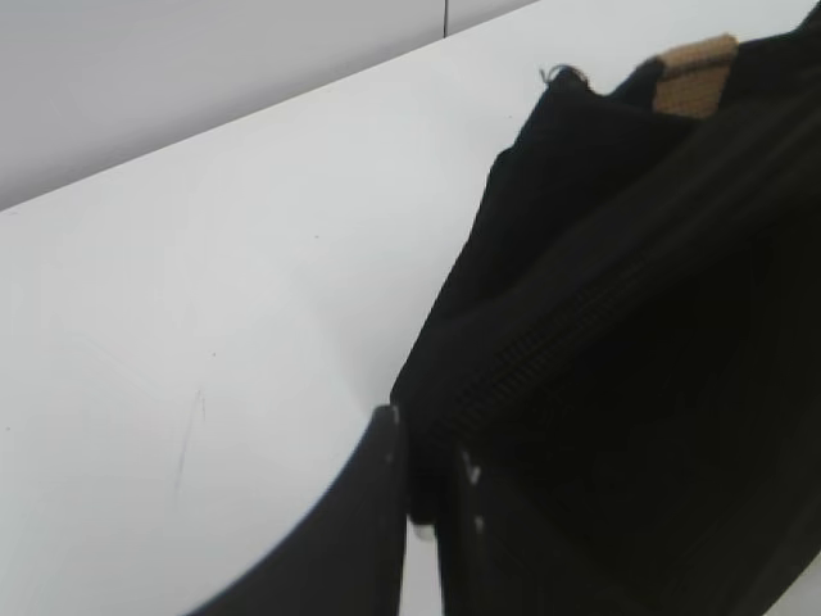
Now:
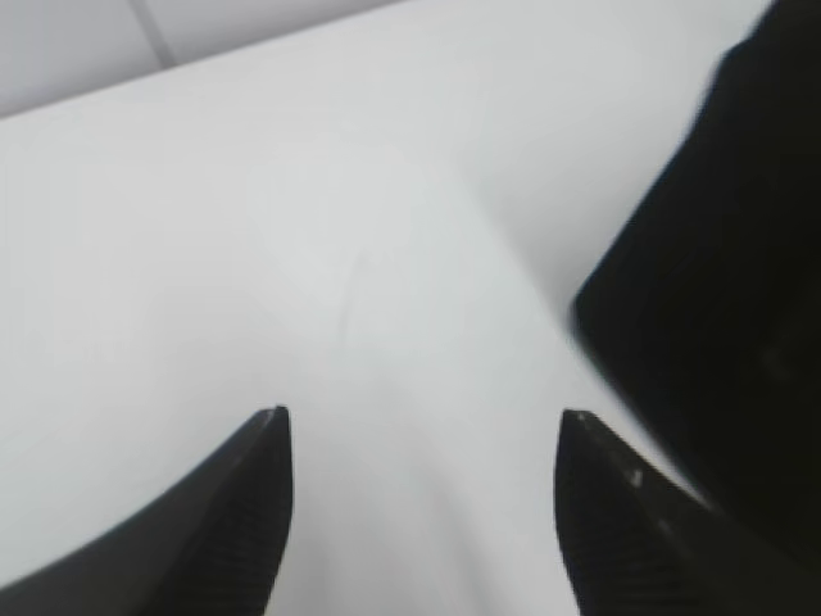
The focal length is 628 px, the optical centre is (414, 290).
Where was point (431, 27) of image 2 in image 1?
[239, 138]
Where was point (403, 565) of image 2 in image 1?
out of view
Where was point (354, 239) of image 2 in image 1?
[176, 354]
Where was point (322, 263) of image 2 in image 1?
[143, 385]
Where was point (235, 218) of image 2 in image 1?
[42, 352]
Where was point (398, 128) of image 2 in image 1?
[214, 238]
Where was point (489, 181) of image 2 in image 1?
[308, 278]
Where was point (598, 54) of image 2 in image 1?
[396, 151]
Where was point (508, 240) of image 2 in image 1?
[332, 332]
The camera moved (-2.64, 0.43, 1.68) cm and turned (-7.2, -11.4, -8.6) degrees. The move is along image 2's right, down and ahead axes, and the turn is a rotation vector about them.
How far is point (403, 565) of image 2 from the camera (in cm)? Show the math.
Match in image 1: out of view, so can't triangulate
Estimated depth ≈ 25.1 cm
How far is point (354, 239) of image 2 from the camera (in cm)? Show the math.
Match in image 1: (176, 354)
Lens distortion: small
With the camera's turn undone = (176, 354) rotated by (7.2, 11.4, 8.6) degrees = (310, 248)
Shift in x = 310 − 354 = -44 px
Pixels from centre = 310 − 414 = -104 px
Depth = (focal length × move right − pixels from centre × move ahead) / shift = (628 × (-2.64) − (-104) × 1.68) / (-44) = (-1657.92 − (-174.72)) / (-44) = -1483.2 / (-44) = 33.7 cm
